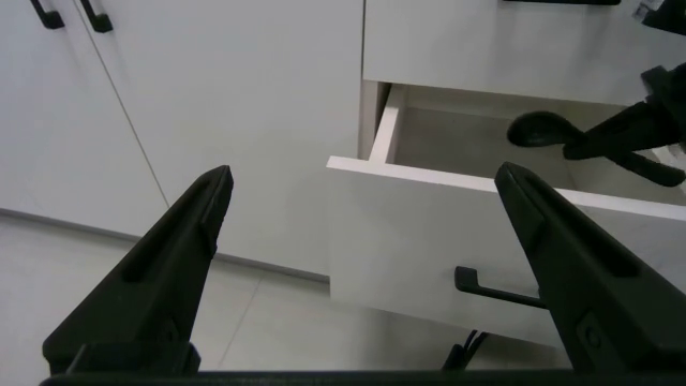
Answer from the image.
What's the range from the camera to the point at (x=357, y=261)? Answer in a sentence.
The estimated depth of the point at (x=357, y=261) from the camera is 39.2cm.

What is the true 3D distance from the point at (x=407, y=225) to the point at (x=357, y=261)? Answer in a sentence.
From the point at (x=407, y=225) to the point at (x=357, y=261) it is 8.2cm.

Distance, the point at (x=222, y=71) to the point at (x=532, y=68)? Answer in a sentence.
The real-world distance between the point at (x=222, y=71) and the point at (x=532, y=68) is approximately 38.8cm.

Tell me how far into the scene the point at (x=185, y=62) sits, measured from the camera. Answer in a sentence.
From the viewpoint of this photo, the point at (x=185, y=62) is 48.1cm away.

